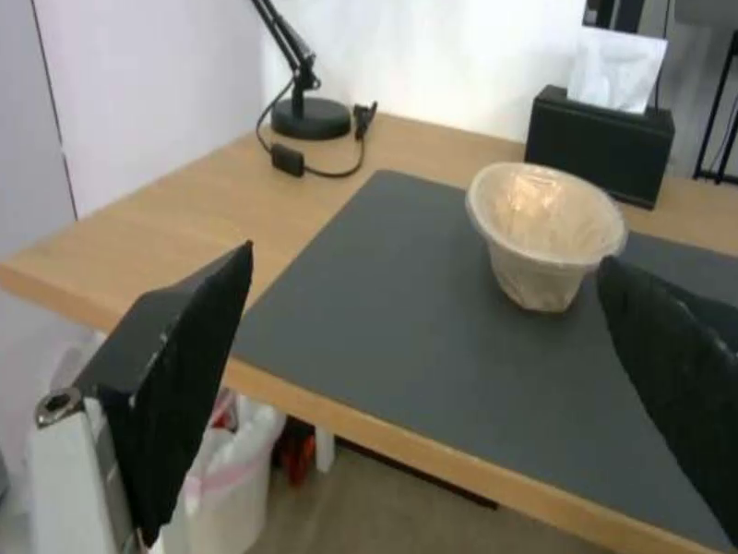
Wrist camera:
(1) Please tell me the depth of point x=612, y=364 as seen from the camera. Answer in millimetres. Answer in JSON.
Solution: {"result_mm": 386}
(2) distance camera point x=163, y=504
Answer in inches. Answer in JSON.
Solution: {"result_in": 3.5}
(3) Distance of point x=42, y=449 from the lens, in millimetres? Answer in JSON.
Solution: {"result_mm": 71}
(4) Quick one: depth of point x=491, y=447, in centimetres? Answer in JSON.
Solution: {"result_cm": 32.3}
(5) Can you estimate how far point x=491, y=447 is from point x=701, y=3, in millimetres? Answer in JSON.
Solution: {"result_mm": 1976}
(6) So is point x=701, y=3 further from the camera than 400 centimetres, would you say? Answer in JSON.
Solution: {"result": false}
